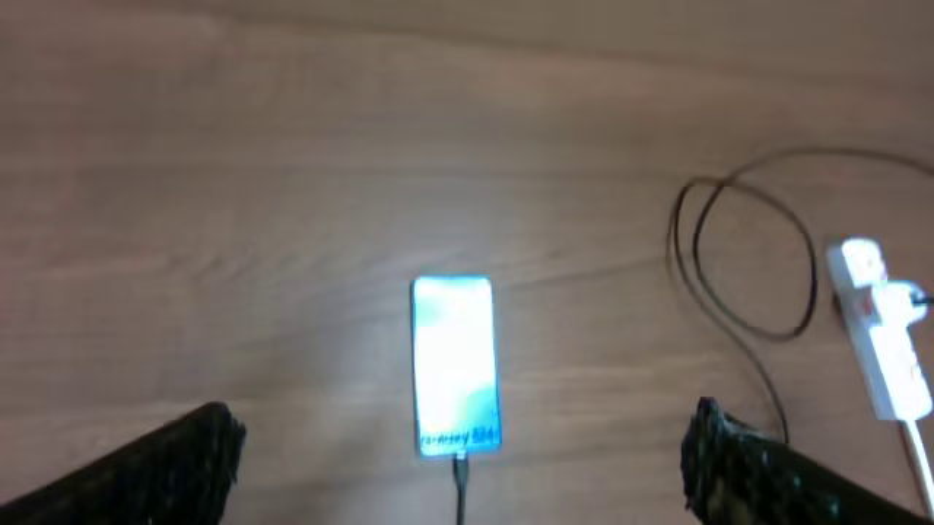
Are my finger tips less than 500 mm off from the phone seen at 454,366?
yes
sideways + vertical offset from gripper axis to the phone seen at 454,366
left by 12 mm; down by 203 mm
